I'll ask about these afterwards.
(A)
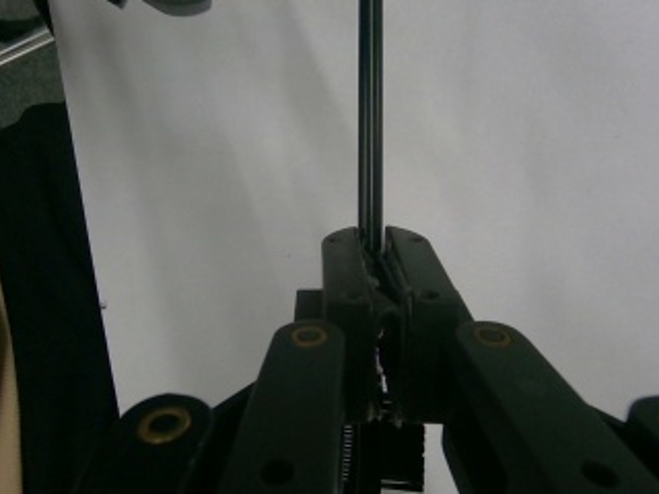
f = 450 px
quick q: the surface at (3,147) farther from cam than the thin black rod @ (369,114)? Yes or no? Yes.
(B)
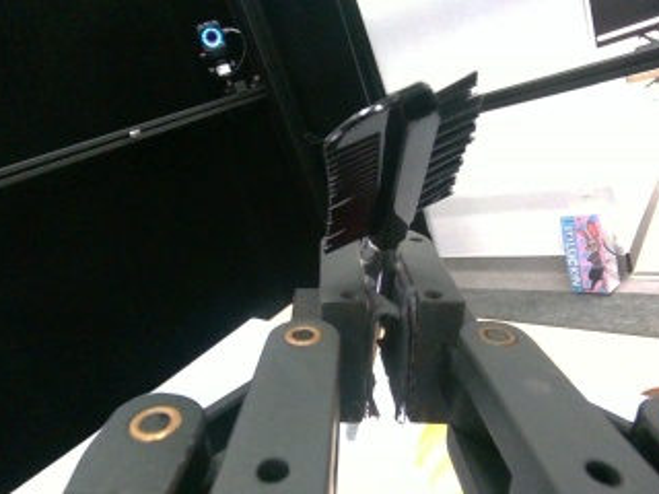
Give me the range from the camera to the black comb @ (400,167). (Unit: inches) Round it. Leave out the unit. 3
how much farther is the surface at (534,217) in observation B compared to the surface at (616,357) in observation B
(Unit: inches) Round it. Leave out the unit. 49
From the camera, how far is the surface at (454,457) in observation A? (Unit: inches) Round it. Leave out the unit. 3
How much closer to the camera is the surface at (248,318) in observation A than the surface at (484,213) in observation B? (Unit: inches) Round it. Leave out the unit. 62
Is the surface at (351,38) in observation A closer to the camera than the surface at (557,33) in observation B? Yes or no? Yes.
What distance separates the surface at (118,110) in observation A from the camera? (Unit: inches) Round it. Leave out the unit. 9
